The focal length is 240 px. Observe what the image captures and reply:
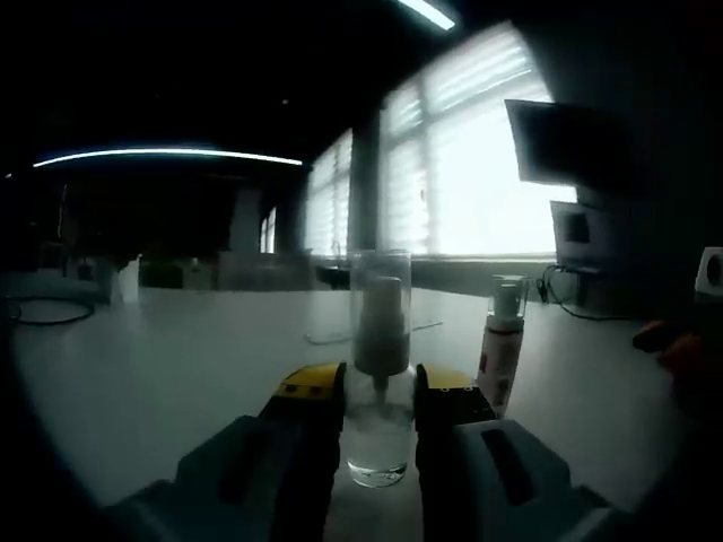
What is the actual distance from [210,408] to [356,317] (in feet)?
0.596

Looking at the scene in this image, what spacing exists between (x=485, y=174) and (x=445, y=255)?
0.601 m

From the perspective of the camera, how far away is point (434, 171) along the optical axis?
165.4 cm

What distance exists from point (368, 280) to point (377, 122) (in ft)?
8.834

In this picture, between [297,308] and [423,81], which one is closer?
[297,308]

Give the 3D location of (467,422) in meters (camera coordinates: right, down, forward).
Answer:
(0.031, 0.051, 0.061)

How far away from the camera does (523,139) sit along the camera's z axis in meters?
0.698

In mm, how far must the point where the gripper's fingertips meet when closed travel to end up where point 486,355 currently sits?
104

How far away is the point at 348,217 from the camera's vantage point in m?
2.770

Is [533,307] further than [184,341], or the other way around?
[533,307]

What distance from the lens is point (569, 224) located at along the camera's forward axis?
0.655 m

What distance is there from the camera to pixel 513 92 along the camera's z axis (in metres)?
1.018

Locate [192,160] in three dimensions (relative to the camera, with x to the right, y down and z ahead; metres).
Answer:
(-2.951, -1.687, 2.916)

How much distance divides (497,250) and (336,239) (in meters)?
2.111

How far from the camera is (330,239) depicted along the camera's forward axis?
10.137ft

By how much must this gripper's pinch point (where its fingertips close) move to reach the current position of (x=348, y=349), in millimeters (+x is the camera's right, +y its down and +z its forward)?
(-32, 83, 231)

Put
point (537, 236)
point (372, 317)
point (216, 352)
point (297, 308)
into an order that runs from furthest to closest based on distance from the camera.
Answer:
point (537, 236), point (297, 308), point (216, 352), point (372, 317)

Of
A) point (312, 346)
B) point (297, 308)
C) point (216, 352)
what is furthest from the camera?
point (297, 308)

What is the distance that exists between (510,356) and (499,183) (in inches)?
52.73

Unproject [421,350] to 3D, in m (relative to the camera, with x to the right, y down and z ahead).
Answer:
(0.080, 0.138, 0.357)

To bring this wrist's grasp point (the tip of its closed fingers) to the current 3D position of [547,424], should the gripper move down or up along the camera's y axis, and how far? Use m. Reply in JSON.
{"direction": "down", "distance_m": 0.086}

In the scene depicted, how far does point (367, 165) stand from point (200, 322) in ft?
7.827

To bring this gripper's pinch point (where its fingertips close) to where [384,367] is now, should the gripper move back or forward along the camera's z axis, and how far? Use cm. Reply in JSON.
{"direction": "back", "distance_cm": 3.7}

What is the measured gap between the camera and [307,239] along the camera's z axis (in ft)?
12.416

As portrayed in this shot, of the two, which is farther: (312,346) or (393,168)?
(393,168)

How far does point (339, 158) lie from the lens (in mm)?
3068

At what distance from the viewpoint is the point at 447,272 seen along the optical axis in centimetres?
155.3
